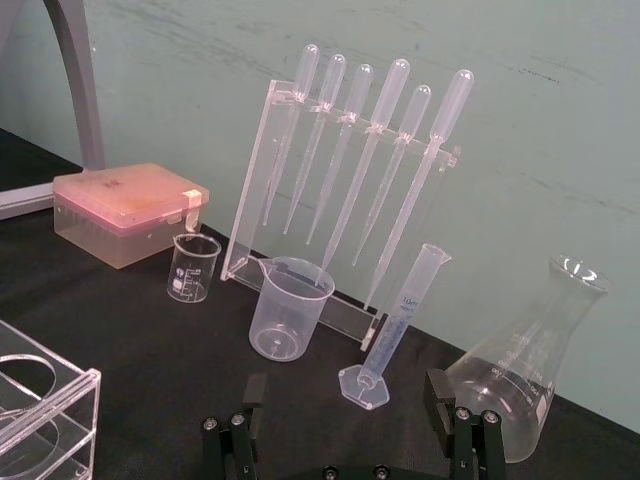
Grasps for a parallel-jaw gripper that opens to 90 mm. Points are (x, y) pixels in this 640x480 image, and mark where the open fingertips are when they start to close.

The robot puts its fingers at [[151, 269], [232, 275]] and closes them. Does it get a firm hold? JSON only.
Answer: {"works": false, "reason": "blocked"}

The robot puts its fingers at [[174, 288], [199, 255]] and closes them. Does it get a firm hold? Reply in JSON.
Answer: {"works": false, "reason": "blocked"}

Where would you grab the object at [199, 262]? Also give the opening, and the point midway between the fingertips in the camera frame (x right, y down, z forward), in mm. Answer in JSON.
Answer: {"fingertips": [[164, 255], [222, 291]], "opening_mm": 66, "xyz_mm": [-113, 23, 340]}

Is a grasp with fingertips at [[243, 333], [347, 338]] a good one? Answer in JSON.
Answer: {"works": false, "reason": "slips"}

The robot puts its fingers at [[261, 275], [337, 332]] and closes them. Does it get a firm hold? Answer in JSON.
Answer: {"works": true}

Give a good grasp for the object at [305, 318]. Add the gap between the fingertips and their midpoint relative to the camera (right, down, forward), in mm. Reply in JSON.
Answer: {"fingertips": [[240, 291], [335, 324]], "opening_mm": 79, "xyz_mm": [-28, 48, 310]}

